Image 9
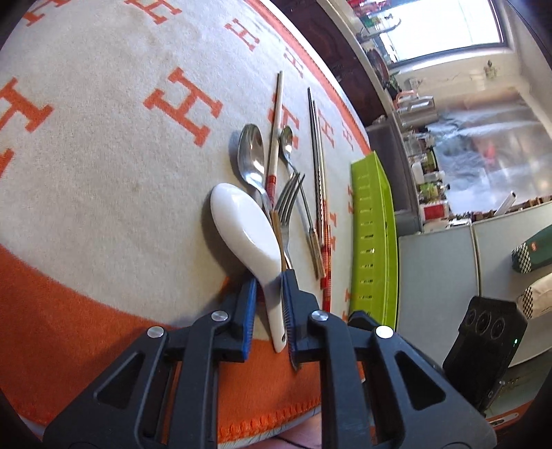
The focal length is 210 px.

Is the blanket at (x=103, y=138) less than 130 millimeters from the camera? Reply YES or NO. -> YES.
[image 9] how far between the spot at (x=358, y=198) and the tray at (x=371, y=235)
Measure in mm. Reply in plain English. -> I get 63 millimeters.
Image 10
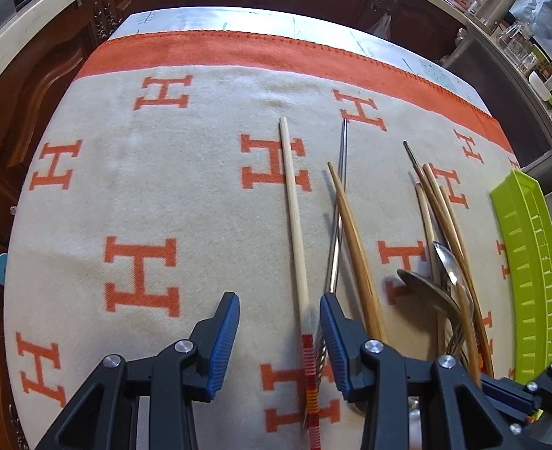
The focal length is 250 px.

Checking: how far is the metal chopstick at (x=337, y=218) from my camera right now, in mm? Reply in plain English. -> Maybe 161 millimeters.
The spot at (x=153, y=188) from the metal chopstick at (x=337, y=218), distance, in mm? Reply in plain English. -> Straight line: 121 millimeters.
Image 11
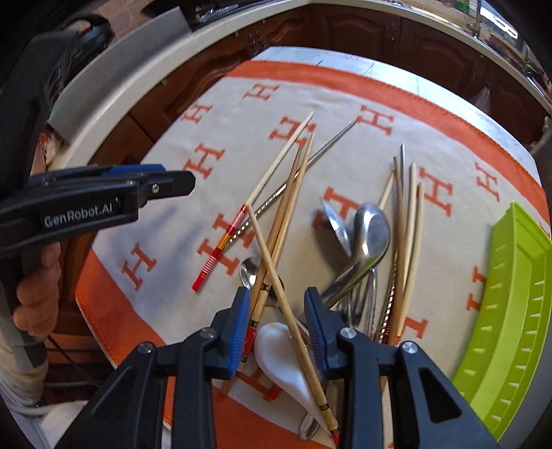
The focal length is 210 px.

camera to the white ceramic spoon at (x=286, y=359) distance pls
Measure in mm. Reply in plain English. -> Estimated at 136 millimeters.
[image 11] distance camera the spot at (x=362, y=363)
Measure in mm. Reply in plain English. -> I'd estimate 60 millimeters.
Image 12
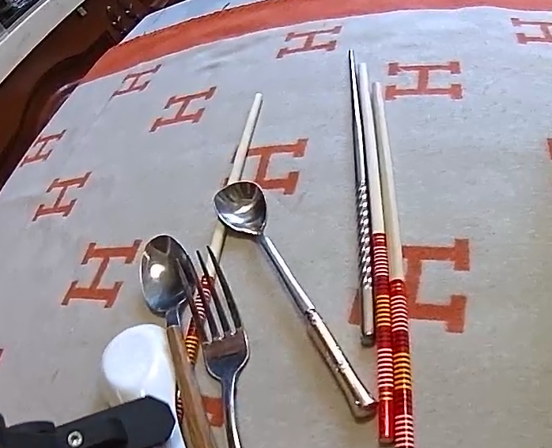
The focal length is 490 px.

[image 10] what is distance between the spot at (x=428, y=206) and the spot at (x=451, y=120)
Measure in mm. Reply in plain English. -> Straight line: 172 millimeters.
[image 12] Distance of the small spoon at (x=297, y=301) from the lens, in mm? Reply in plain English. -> About 200 millimeters from the camera.
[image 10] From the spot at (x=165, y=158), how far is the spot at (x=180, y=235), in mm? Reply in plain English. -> About 56 millimeters, straight-line.
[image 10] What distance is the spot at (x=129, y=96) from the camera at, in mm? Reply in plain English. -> Estimated at 166 millimeters.
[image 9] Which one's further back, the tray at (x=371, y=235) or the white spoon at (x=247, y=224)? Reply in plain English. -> The more distant is the tray.
